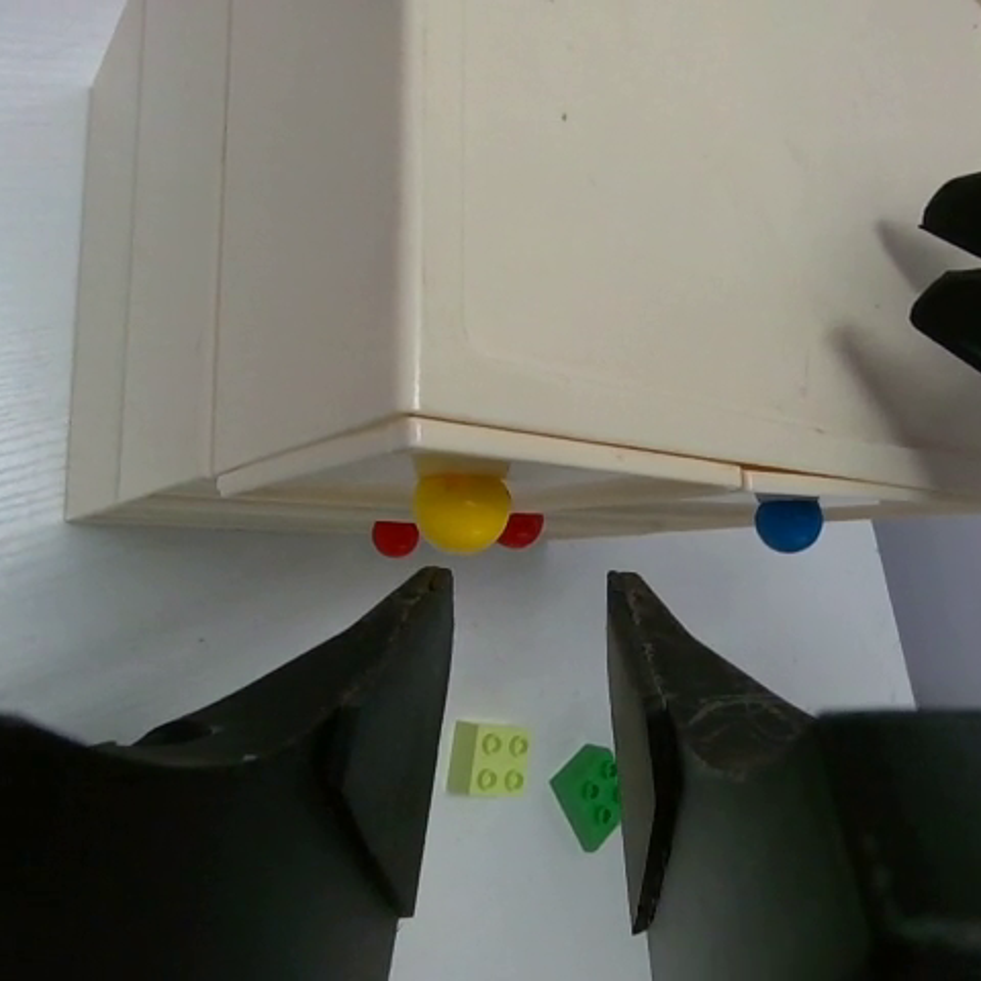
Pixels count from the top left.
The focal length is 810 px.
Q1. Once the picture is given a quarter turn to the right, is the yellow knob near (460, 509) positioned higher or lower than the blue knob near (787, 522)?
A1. Higher.

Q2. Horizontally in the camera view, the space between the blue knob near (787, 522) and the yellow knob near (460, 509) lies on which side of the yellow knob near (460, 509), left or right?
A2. Right.

